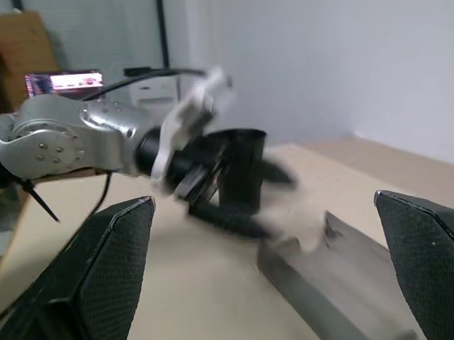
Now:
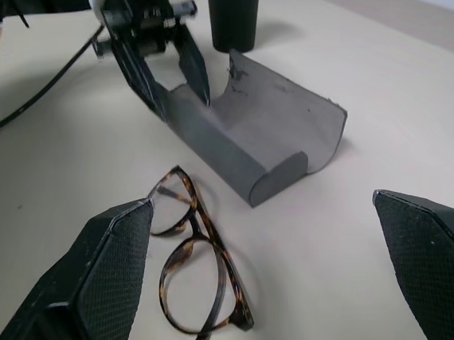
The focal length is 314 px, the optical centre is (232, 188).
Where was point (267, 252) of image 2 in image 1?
out of view
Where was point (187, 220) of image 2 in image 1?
out of view
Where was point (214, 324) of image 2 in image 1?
out of view
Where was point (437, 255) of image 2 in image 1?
on the gripper
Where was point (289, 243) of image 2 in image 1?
out of view
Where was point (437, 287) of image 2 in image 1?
on the gripper
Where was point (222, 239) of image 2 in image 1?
out of view
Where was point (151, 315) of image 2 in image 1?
out of view
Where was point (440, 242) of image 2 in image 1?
on the gripper
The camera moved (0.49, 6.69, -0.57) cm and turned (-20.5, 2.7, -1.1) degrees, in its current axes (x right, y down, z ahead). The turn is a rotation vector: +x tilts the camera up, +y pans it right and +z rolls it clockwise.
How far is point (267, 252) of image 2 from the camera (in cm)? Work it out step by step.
Same point in image 1: out of view, so can't triangulate
Estimated depth ≈ 19.6 cm
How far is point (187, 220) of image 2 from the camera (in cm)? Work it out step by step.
Same point in image 1: out of view, so can't triangulate
Estimated depth ≈ 21.6 cm
